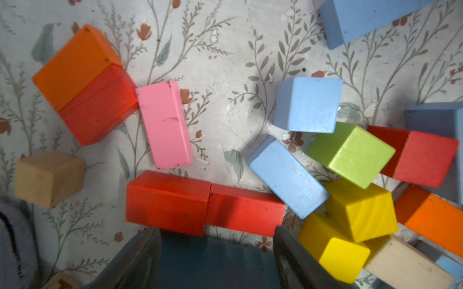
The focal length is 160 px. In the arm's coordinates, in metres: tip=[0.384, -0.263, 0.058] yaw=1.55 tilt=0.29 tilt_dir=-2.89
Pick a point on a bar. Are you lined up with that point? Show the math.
Bar: at (288, 179)
Going straight down, the gripper lands at: (223, 206)
Gap right in the picture ≈ 0.047 m
Gap up in the picture ≈ 0.022 m
Picture right, in the arm's axes = (cos(yaw), sin(yaw)) = (cos(1.55), sin(1.55)) = (0.021, 1.000)
Picture up, in the arm's axes = (-sin(yaw), cos(yaw)) = (-1.000, 0.021)
Move = gap right * picture right + gap up * picture up = 0.047 * (0.021, 1.000) + 0.022 * (-1.000, 0.021) = (-0.021, 0.047) m
Target = tip + move = (0.384, -0.263) + (-0.021, 0.047) = (0.363, -0.216) m
Distance to move = sqrt((-0.021)^2 + 0.047^2) = 0.051 m
Lined up (within 0.02 m)? 0.051 >= 0.02, so no
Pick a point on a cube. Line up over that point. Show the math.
Cube: at (308, 105)
Going straight down, the gripper lands at: (223, 206)
Gap right in the picture ≈ 0.053 m
Gap up in the picture ≈ 0.070 m
Picture right, in the arm's axes = (cos(yaw), sin(yaw)) = (cos(1.55), sin(1.55)) = (0.021, 1.000)
Picture up, in the arm's axes = (-sin(yaw), cos(yaw)) = (-1.000, 0.021)
Move = gap right * picture right + gap up * picture up = 0.053 * (0.021, 1.000) + 0.070 * (-1.000, 0.021) = (-0.069, 0.054) m
Target = tip + move = (0.384, -0.263) + (-0.069, 0.054) = (0.315, -0.209) m
Distance to move = sqrt((-0.069)^2 + 0.054^2) = 0.088 m
Lined up before moving (within 0.02 m)? 0.088 >= 0.02, so no
